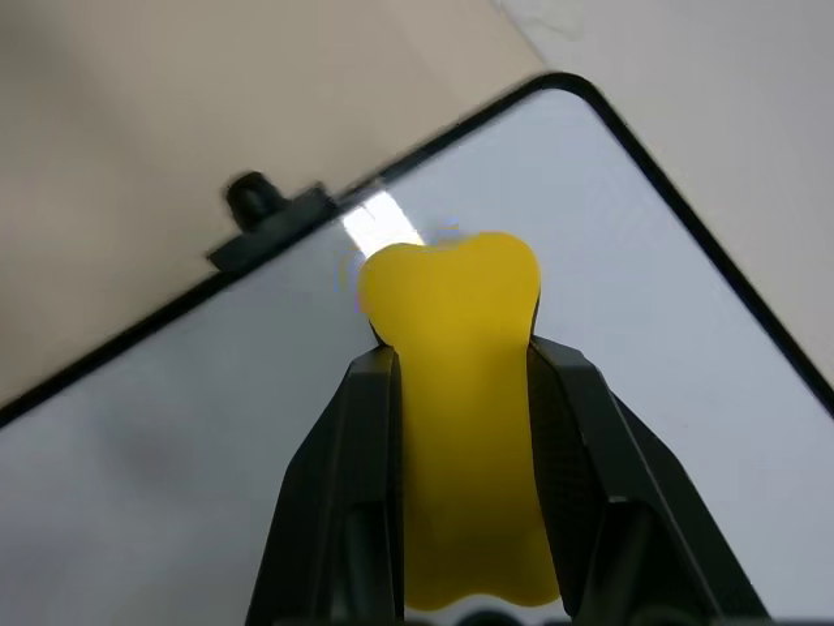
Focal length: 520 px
Between the eraser at pixel 456,393 and the side knob at pixel 256,200, the one more in the foreground is the eraser.
In the real scene, the eraser at pixel 456,393 and the side knob at pixel 256,200 are separated by 65 mm, point to point.
The side knob at pixel 256,200 measures 12 mm across.
